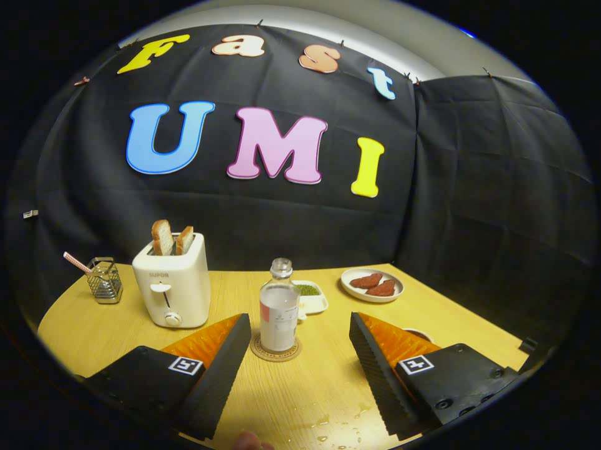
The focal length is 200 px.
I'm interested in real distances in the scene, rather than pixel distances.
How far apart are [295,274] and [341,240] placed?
12.94 inches

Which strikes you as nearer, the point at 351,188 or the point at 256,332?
the point at 256,332

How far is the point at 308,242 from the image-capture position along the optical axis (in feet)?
2.679

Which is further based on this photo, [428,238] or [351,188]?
[428,238]

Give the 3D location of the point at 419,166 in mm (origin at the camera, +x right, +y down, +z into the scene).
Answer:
(702, -409, 1032)

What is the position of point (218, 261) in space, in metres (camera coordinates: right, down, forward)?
(-0.292, 0.146, 0.675)

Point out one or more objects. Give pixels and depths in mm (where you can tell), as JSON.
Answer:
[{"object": "white plate", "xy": [372, 285], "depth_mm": 561}, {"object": "cup", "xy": [417, 332]}, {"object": "small white dish", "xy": [313, 300], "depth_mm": 478}, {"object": "small wire basket", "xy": [105, 280]}, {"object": "bottle", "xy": [278, 308], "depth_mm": 262}, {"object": "wooden tabletop", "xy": [306, 394]}]

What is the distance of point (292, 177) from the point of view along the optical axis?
0.727 metres

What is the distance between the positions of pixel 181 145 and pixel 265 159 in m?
0.300

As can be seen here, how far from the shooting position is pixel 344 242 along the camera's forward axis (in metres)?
0.902

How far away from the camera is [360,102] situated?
803 millimetres

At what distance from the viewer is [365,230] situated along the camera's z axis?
949 mm

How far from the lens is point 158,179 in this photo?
534 mm

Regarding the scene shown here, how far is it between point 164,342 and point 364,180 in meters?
0.960

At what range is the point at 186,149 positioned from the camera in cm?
55.3

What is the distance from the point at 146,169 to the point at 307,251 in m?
0.706

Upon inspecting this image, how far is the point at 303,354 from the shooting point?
296 millimetres

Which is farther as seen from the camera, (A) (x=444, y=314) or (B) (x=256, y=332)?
(A) (x=444, y=314)
